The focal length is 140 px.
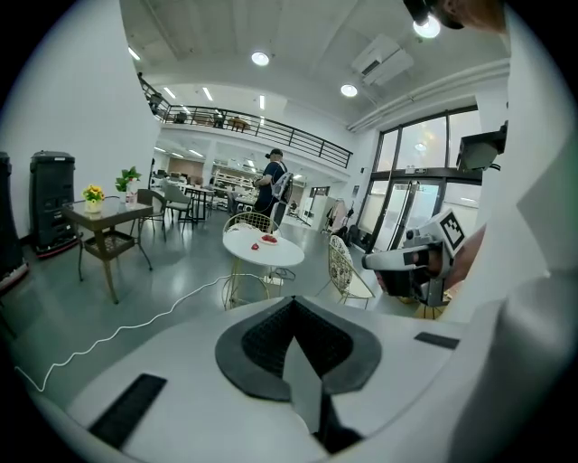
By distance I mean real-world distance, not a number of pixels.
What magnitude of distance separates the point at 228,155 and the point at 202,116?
1915 millimetres

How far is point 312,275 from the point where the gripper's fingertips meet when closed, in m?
2.076

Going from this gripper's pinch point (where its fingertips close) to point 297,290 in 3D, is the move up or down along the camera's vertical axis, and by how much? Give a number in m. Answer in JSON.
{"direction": "down", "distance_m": 0.673}

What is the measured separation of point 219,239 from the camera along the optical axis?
2.301m

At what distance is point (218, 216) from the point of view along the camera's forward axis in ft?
12.174

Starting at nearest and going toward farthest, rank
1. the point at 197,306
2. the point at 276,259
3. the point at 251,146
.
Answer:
the point at 276,259
the point at 197,306
the point at 251,146

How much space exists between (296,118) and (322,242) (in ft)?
15.015

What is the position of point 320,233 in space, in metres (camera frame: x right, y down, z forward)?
(1.097, 0.124, 5.112)

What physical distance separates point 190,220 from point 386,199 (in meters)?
5.227

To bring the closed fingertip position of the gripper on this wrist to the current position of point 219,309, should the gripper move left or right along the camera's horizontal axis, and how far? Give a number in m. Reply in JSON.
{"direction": "left", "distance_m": 0.603}

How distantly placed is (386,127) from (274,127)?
399.2 centimetres

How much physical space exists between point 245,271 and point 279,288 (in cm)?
47.4

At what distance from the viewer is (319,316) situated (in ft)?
0.241

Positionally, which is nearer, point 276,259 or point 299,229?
point 276,259

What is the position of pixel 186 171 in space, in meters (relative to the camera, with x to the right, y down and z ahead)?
(-4.002, -2.263, 4.237)

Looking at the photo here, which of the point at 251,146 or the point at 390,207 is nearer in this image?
the point at 390,207

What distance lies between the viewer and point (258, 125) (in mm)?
4084

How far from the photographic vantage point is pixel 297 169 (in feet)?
17.355

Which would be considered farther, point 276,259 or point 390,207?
point 390,207

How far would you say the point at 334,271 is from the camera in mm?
965

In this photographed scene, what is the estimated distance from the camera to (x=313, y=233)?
4889 millimetres

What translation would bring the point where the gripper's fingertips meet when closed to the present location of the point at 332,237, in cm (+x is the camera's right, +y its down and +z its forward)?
(30.4, -0.2, 89.1)

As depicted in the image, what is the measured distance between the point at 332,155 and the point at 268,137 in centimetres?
258.2

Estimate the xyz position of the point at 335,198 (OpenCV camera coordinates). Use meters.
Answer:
(1.857, -1.345, 5.508)

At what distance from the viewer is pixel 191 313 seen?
32.14 inches

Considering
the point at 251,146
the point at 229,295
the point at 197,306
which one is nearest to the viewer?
the point at 197,306

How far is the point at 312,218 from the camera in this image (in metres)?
5.958
